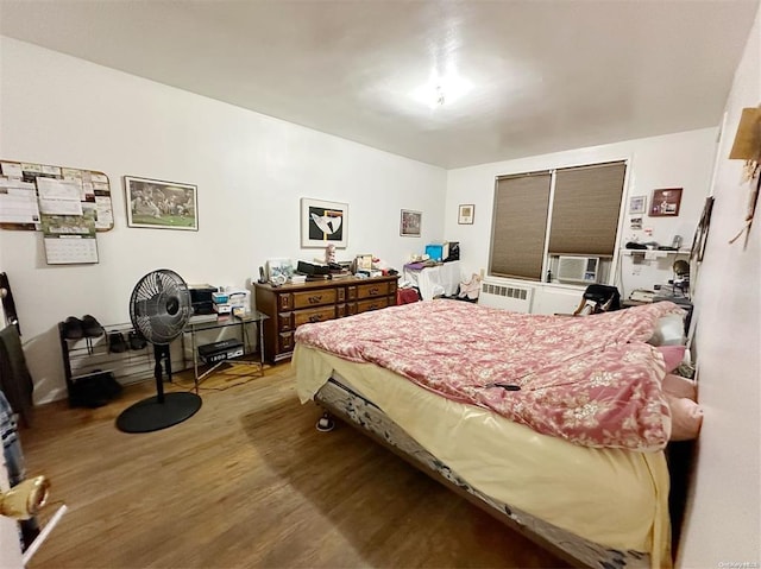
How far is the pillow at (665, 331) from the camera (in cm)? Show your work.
Opposite edges: (649, 341), (685, 341)
True size ≈ 20.2 cm
Size in pixels = 685 − 649 = 36 px
Focal length ≈ 300 px
Depth = focal length × true size ÷ size in pixels = 300 × 20.2 ÷ 36 = 168.3 cm
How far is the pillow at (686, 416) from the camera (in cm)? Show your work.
Opposite edges: (686, 397), (686, 440)
True size ≈ 15.6 cm
Size in pixels = 440 − 397 = 43 px
Depth = focal length × true size ÷ size in pixels = 300 × 15.6 ÷ 43 = 108.8 cm
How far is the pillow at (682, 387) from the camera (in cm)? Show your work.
Opposite edges: (663, 382), (697, 392)
True size ≈ 15.2 cm
Size in pixels = √((697 − 663)² + (392 − 382)²) = 35 px
Depth = focal length × true size ÷ size in pixels = 300 × 15.2 ÷ 35 = 130.3 cm
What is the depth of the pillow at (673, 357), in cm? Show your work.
Opposite edges: (657, 349), (685, 349)
True size ≈ 13.1 cm
Size in pixels = 685 − 657 = 28 px
Depth = focal length × true size ÷ size in pixels = 300 × 13.1 ÷ 28 = 140.4 cm
